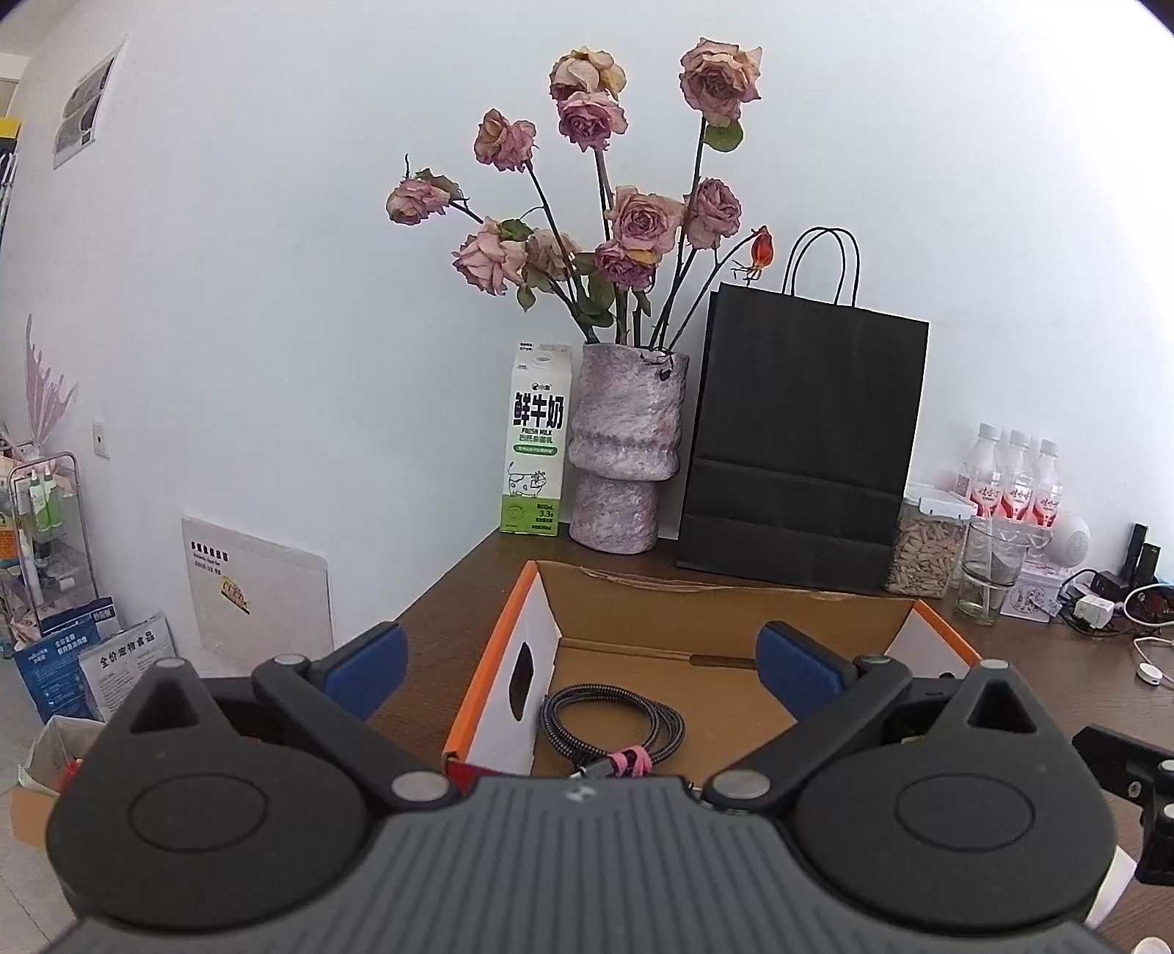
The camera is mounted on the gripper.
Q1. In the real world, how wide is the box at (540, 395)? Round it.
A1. 0.07 m

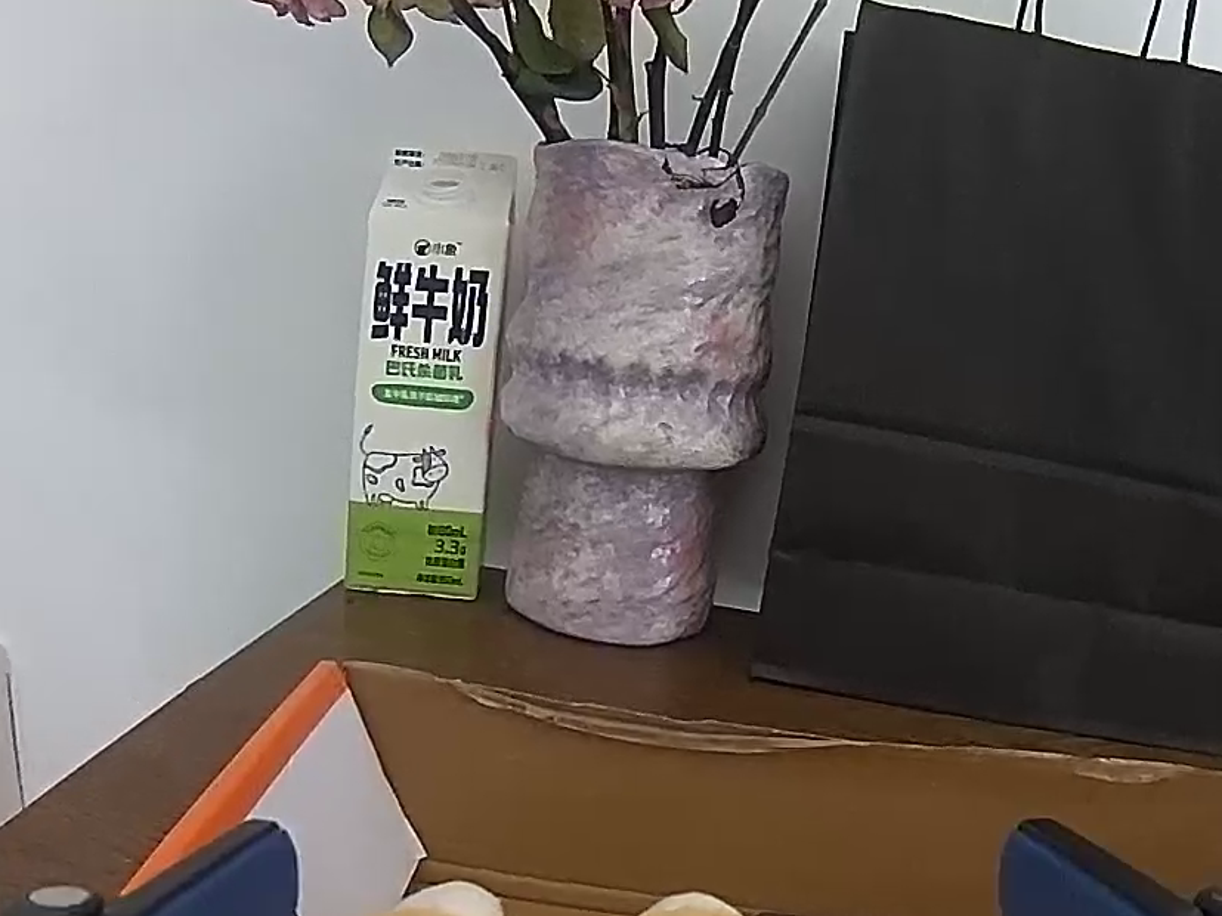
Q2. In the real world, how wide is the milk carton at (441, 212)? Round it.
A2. 0.07 m

